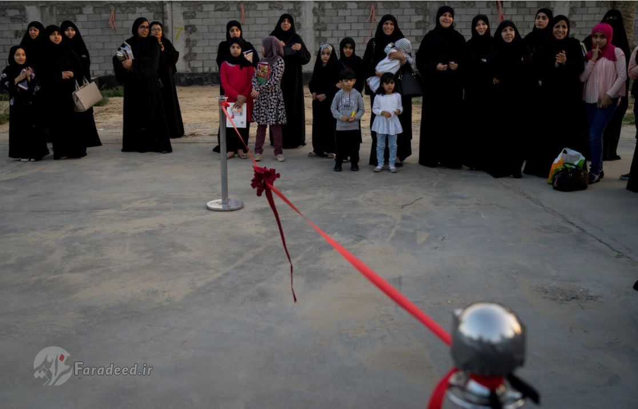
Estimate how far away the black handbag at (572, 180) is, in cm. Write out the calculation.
Edges: (551, 179), (588, 179)
Real size: about 36.6 cm
Size in pixels = 588 - 551 = 37 px
Focal length: about 630 px
Depth = focal length * real size / size in pixels = 630 * 36.6 / 37 = 623.2 cm
